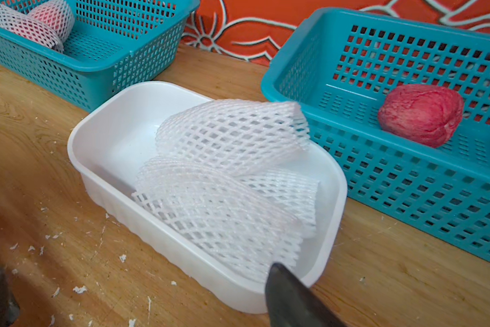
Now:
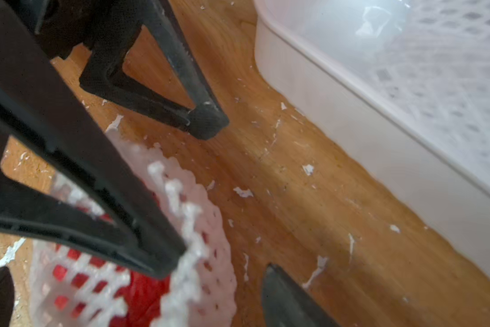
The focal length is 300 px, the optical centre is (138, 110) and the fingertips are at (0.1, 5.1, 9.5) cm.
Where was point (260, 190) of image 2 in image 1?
[91, 284]
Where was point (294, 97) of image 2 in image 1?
[108, 210]
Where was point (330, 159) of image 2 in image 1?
[136, 246]
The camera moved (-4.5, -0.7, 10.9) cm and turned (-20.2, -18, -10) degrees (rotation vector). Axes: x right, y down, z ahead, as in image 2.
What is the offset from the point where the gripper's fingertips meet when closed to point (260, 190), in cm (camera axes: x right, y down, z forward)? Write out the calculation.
Same point in image 1: (91, 284)
Lens distortion: small
Without the rotation = (91, 284) rotated by (20.2, 18, 10) degrees = (169, 160)
Shift in x = 169 − 260 = -91 px
Pixels from centre = 169 − 138 = 31 px
Depth = (focal length × move right − pixels from centre × move ahead) / shift = (300 × (-4.5) − 31 × 10.9) / (-91) = (-1350 − 337.9) / (-91) = -1687.9 / (-91) = 18.5 cm
Right of the camera ≈ 7.5 cm
Down from the camera ≈ 4.7 cm
Offset = (right, down, depth) − fingertips = (7.5, 4.7, 18.5) − (0.1, 5.1, 9.5) = (7.4, -0.4, 9.0) cm
Between the fingers? no
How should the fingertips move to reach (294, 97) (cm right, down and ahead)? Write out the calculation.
Same point in image 1: (108, 210)
Lens distortion: small
Without the rotation = (108, 210) rotated by (20.2, 18, 10) degrees = (196, 103)
Shift in x = 196 − 294 = -98 px
Pixels from centre = 196 − 138 = 58 px
Depth = (focal length × move right − pixels from centre × move ahead) / shift = (300 × (-4.5) − 58 × 10.9) / (-98) = (-1350 − 632.2) / (-98) = -1982.2 / (-98) = 20.2 cm
Right of the camera = (x − centre x) × depth / focal length = (294 − 138) × 20.2 / 300 = 10.5 cm
Down from the camera = (y − centre y) × depth / focal length = (97 − 110) × 20.2 / 300 = -0.9 cm
Offset = (right, down, depth) − fingertips = (10.5, -0.9, 20.2) − (0.1, 5.1, 9.5) = (10.4, -6.0, 10.7) cm
Between the fingers? no
